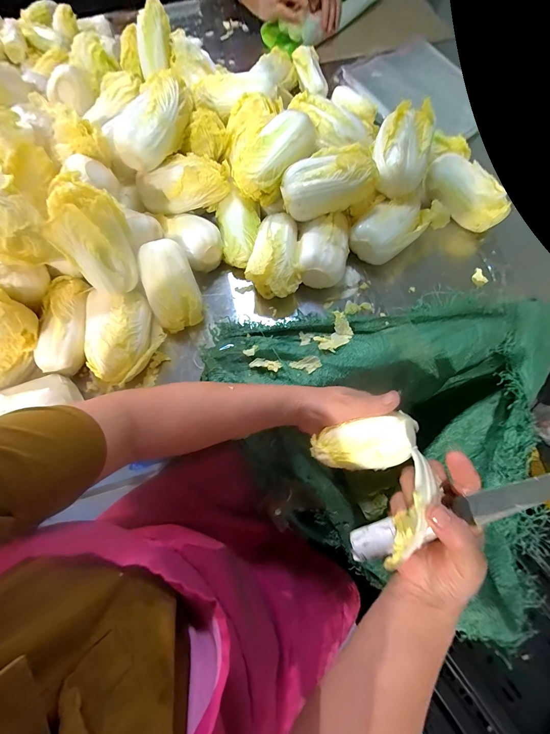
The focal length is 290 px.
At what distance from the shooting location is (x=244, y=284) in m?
0.48

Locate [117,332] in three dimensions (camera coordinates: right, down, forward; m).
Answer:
(-0.206, -0.046, 0.384)

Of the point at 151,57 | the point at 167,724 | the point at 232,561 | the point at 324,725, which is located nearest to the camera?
the point at 167,724

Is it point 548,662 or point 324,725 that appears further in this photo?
point 548,662

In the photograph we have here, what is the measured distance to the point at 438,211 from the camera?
0.45 m

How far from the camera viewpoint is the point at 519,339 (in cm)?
39.0

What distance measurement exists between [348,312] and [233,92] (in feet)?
1.26

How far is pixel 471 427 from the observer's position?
0.47 meters

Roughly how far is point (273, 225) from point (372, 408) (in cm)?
30.6

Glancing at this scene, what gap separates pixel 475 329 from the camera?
40.9 cm

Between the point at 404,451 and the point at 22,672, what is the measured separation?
27.0cm

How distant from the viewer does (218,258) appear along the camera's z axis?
0.46 m

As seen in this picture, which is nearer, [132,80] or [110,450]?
[110,450]

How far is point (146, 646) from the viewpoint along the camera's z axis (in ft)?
0.63

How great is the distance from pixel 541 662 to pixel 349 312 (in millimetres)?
608

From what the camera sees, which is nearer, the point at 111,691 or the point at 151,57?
the point at 111,691

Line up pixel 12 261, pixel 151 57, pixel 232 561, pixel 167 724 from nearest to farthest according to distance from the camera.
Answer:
1. pixel 167 724
2. pixel 12 261
3. pixel 232 561
4. pixel 151 57

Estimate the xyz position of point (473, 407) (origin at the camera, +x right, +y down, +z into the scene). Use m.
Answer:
(0.314, 0.063, 0.465)

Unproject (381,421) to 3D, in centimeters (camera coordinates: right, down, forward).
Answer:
(10.3, 5.3, 28.5)

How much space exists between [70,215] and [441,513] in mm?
464

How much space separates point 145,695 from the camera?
17.6 centimetres

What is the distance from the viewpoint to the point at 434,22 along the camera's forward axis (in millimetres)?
764

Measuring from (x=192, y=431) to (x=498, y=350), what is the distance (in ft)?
1.36
